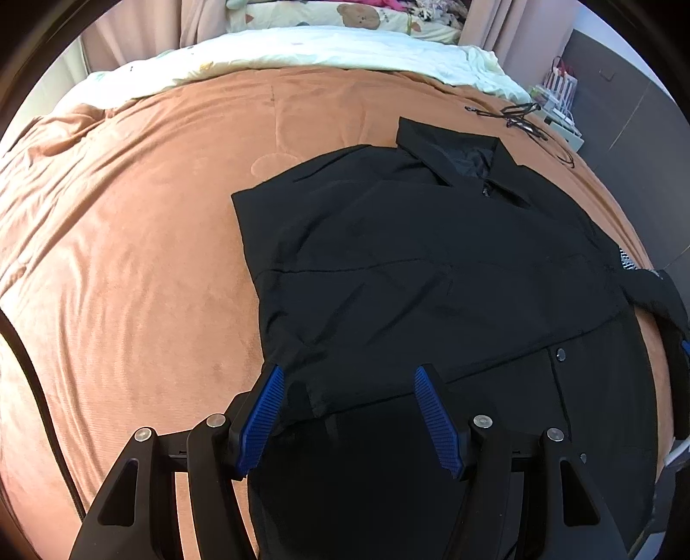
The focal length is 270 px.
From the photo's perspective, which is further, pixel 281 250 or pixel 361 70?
pixel 361 70

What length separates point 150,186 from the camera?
0.214 metres

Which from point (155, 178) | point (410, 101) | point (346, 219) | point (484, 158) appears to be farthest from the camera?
point (410, 101)

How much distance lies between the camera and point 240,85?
344 mm

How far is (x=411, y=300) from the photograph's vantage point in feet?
0.553

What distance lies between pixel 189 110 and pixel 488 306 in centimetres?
49.1

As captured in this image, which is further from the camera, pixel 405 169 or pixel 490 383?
pixel 405 169

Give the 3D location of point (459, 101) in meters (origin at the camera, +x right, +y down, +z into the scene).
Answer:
(0.241, -0.424, 0.422)

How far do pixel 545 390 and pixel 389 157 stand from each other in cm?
26.2

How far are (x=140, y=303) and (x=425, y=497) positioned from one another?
9.50 inches

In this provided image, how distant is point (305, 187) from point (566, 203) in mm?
381

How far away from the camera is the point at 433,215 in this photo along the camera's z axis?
20.4cm

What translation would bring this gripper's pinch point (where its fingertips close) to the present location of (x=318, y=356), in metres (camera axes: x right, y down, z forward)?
(-0.017, -0.001, 0.016)

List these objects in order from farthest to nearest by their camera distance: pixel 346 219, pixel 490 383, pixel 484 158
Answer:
pixel 484 158, pixel 346 219, pixel 490 383

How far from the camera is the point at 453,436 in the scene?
6.6 cm

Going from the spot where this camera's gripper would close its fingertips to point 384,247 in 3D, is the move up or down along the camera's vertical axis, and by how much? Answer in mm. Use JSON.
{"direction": "up", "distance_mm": 69}

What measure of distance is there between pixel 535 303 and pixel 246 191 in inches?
10.71

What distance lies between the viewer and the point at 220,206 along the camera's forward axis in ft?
0.691

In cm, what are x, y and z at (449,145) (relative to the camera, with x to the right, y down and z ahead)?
(13.1, -19.7, 28.8)

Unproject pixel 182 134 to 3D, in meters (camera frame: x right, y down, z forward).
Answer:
(-0.232, -0.226, 0.264)

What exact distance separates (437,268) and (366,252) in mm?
53

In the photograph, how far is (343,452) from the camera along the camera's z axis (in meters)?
0.133

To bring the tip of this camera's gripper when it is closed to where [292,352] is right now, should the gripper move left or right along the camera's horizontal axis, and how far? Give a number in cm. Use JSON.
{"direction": "left", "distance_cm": 3.2}

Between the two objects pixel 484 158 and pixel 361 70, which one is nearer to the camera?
pixel 484 158

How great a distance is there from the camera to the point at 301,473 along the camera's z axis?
4.89 inches

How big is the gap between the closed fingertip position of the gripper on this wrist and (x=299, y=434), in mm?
52

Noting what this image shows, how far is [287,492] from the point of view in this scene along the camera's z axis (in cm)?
11.7
